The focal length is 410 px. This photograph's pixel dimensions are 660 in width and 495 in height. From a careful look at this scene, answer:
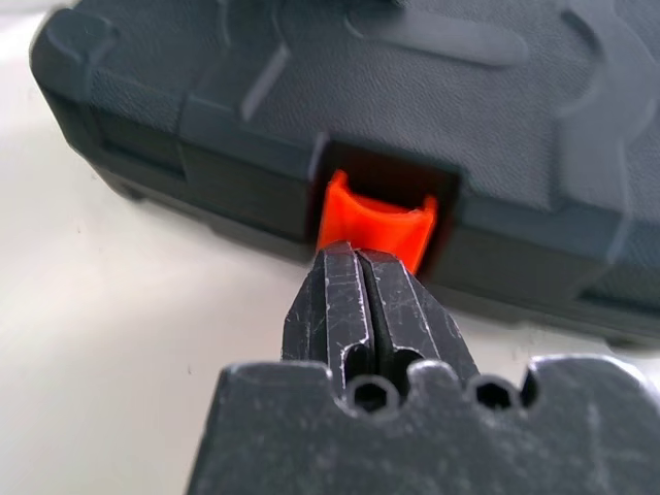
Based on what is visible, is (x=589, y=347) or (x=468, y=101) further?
(x=589, y=347)

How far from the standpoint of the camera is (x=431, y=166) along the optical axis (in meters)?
0.095

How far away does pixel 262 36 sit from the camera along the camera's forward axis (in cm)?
11.7

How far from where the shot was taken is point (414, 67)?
0.110 metres

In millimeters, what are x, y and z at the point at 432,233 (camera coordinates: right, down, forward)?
(27, -2, 104)

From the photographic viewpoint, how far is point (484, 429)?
0.135 feet

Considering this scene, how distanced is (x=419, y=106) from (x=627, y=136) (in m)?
0.053

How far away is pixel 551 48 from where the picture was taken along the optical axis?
0.379 feet

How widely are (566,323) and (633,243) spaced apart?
3.5 centimetres

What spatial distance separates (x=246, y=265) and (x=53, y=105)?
7.6 cm

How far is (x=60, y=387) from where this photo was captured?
124mm

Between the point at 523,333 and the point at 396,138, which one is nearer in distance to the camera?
the point at 396,138

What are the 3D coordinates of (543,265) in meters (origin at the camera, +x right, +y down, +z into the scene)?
(0.052, 0.006, 0.098)

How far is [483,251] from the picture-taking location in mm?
100

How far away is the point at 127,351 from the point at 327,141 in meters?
0.094

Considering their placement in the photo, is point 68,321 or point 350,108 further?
point 68,321

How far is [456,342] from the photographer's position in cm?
6.3

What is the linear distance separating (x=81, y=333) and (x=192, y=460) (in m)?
0.056

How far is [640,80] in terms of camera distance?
4.36 inches

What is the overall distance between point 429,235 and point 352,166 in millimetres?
26

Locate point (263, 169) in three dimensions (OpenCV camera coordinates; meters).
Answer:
(-0.016, -0.018, 0.103)
